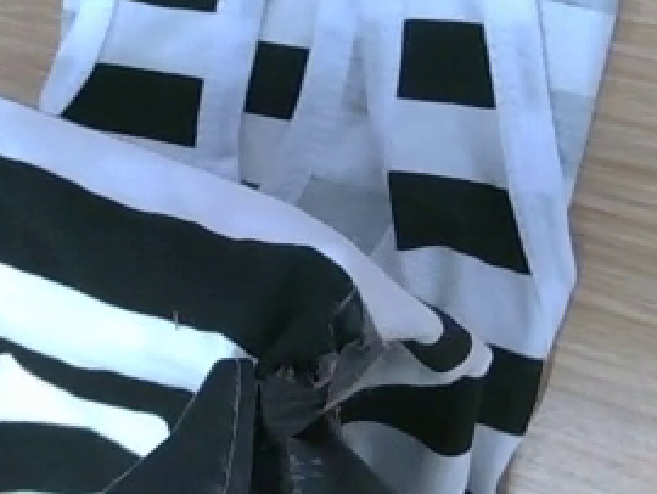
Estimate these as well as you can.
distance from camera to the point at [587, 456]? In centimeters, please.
24.3 centimeters

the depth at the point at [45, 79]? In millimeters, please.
290 millimeters

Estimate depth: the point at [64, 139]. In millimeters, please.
186 millimeters

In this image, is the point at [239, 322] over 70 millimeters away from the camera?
yes

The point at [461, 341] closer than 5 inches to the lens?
no

